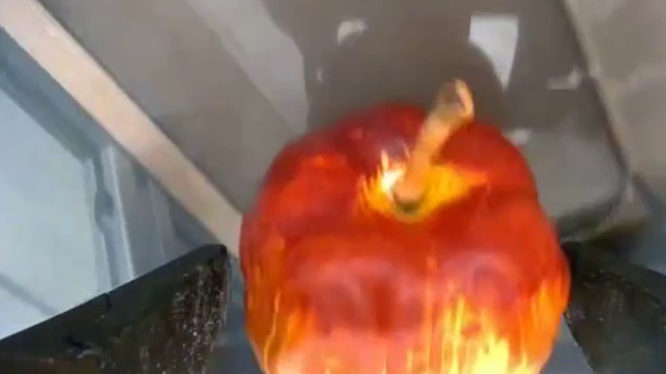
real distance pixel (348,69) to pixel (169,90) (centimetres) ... 5.0
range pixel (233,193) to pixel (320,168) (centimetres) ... 6.1
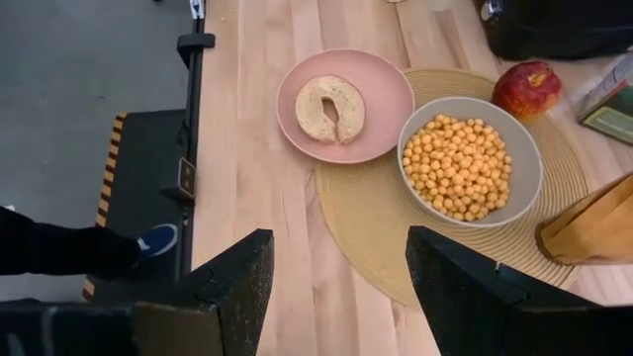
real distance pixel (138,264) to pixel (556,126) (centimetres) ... 129.6
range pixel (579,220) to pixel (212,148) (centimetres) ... 44.9
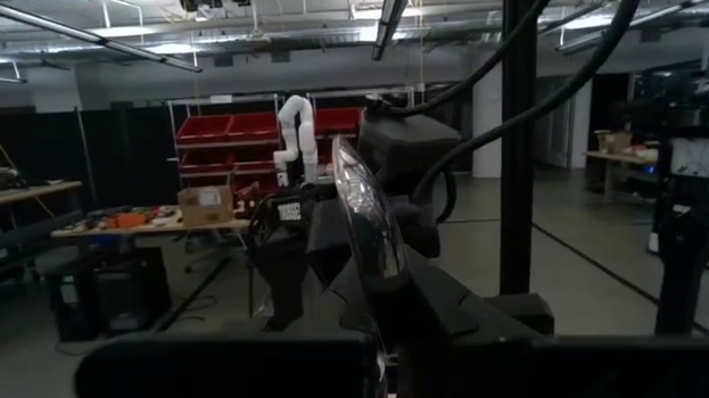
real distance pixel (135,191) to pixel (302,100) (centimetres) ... 297.7
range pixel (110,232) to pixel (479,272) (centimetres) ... 304.8
